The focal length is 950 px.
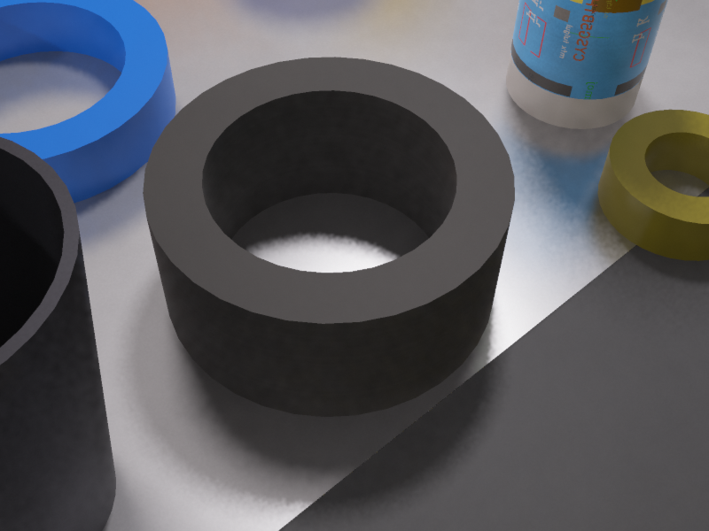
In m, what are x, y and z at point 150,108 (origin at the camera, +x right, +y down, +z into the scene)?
(-0.074, -0.057, 0.341)

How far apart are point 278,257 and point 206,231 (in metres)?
0.059

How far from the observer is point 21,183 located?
0.687ft

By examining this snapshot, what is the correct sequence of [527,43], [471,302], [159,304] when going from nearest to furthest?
[471,302]
[159,304]
[527,43]

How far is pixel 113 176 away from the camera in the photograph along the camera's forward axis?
34.1cm

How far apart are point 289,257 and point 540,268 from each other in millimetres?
86

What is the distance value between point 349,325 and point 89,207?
0.134 m

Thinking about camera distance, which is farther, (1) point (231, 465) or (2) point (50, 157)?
(2) point (50, 157)

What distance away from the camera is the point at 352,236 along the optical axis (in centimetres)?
33.0

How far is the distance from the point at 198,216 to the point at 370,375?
2.65 inches

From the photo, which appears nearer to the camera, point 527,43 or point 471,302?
point 471,302

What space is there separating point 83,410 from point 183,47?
221 mm

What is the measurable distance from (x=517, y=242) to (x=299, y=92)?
9.2 cm

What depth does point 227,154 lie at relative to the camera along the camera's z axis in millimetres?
302

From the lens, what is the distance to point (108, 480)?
0.253 metres

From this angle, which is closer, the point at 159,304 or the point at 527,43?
the point at 159,304

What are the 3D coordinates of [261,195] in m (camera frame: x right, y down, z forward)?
(-0.032, -0.025, 0.331)

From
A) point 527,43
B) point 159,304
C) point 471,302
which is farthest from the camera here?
point 527,43

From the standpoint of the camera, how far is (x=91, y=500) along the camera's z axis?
24.2cm

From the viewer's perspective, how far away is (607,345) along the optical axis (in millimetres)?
303

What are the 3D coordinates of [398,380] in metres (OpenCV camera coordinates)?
(0.013, 0.034, 0.277)

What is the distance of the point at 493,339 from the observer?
0.303 m

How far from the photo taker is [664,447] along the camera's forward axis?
0.919ft
